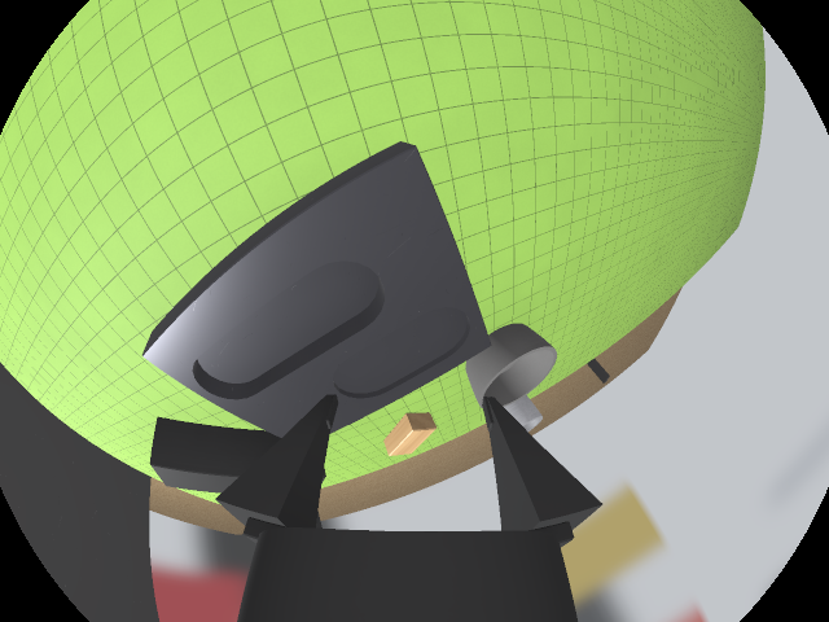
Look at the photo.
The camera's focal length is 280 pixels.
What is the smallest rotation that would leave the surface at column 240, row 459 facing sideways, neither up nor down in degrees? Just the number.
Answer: 0
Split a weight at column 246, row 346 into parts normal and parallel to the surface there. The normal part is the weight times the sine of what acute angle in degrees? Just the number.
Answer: 90
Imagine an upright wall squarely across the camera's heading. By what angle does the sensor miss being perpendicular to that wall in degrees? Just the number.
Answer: 44
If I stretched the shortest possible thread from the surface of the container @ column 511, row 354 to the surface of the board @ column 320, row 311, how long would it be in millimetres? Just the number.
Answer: 11
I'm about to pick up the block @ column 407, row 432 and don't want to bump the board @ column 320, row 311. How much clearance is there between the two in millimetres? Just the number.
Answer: 47
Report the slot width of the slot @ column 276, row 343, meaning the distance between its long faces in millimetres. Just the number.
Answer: 34
